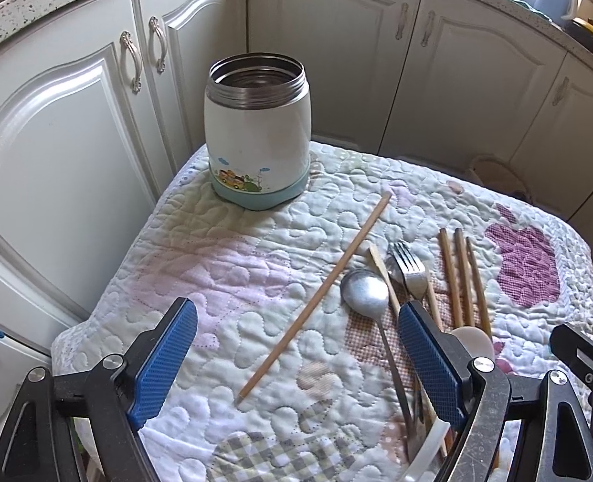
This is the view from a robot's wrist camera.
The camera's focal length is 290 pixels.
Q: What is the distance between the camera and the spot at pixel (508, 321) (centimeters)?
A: 23.1
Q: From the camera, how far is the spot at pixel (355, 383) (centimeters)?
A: 20.0
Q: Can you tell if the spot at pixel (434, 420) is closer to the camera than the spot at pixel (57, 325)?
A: yes
